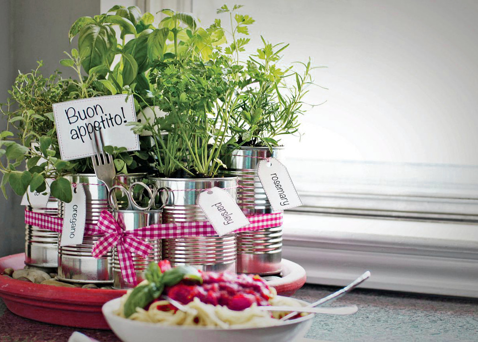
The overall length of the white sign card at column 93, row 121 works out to 0.10m.
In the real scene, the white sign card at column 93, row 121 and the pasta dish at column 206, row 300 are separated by 0.33m, point to point.
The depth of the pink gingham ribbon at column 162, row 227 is 0.96m.
